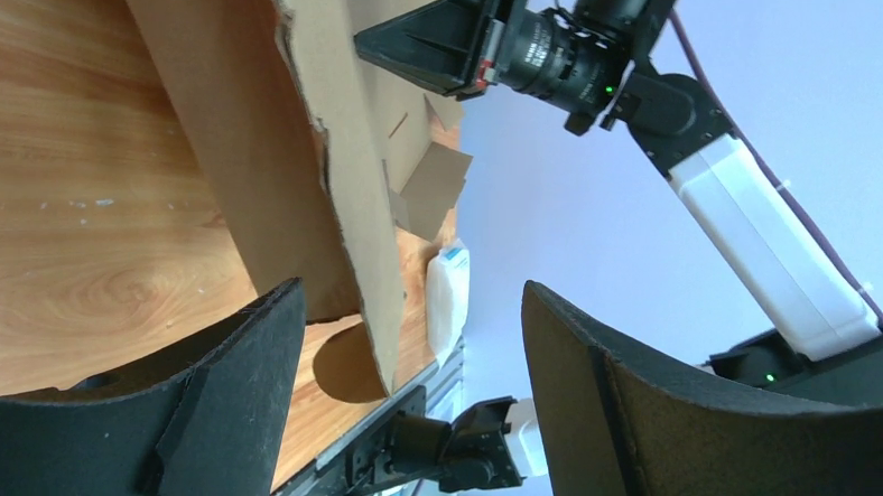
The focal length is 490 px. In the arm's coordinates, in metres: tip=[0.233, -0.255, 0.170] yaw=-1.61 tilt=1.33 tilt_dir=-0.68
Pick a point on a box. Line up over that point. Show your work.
Box: at (231, 65)
Going straight down, the gripper lands at: (61, 267)
Offset right in the image ~ -0.011 m (measured in the arm's xy plane; from this camera angle, the point appears right of the landing spot)
Offset up in the image ~ 0.074 m
Image right, in the arm's axes = (cos(yaw), sin(yaw)) = (cos(-1.61), sin(-1.61)) = (-0.039, -0.999)
Image up, in the arm's axes = (-sin(yaw), cos(yaw)) = (0.999, -0.039)
Move = offset right * image right + offset up * image up = -0.011 * (-0.039, -0.999) + 0.074 * (0.999, -0.039) = (0.074, 0.008) m
New position = tip + move = (0.233, -0.255) + (0.074, 0.008) = (0.307, -0.247) m
Length of the move = sqrt(0.074**2 + 0.008**2) = 0.074 m
Already lined up (within 0.02 m)? 0.074 >= 0.02, so no
